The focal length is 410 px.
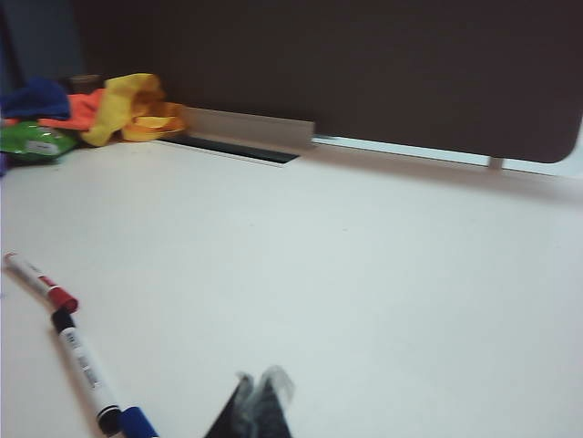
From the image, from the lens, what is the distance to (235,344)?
33.8cm

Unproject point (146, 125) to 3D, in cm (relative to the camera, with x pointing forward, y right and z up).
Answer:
(92.6, -33.5, 20.5)

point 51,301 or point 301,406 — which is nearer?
point 301,406

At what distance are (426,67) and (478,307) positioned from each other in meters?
0.427

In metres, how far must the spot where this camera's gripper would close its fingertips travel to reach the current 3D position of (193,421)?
0.212

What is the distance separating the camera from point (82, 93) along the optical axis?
1120mm

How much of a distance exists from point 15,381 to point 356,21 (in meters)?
0.654

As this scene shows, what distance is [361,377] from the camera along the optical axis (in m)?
0.303

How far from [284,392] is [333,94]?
23.15 inches

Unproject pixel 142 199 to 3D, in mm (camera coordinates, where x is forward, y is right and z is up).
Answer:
(623, -231, 28)

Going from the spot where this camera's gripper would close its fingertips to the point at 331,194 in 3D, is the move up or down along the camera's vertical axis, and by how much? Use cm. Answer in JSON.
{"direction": "up", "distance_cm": 7.1}

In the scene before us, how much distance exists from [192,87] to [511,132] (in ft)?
2.176

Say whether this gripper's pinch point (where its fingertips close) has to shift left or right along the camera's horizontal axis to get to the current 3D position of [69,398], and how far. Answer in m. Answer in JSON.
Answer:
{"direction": "left", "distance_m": 0.151}

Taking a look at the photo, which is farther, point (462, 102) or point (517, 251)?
point (462, 102)

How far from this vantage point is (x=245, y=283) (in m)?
0.414

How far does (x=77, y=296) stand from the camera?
407mm

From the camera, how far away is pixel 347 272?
42.5 cm

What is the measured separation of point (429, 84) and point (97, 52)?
2.807 ft

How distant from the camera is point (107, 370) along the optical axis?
318 millimetres

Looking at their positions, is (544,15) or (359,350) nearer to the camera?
(359,350)

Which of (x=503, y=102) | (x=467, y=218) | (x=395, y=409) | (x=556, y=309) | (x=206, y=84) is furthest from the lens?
(x=206, y=84)

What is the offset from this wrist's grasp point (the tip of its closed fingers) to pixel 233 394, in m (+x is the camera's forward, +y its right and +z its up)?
(0.193, -0.035, -0.085)

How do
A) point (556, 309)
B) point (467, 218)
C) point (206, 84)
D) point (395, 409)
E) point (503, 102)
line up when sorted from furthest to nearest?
point (206, 84), point (503, 102), point (467, 218), point (556, 309), point (395, 409)

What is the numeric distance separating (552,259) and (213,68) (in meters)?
0.728

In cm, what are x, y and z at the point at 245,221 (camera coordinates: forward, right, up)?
(54.1, -6.7, -0.4)

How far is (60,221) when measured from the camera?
1.851 feet

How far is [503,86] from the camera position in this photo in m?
0.608
